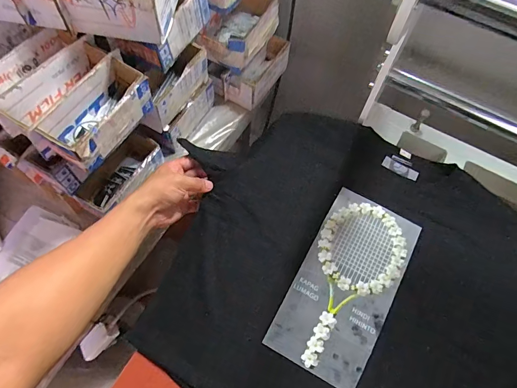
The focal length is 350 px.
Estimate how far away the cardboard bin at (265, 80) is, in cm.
76.1
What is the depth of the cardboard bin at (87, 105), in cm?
50.5
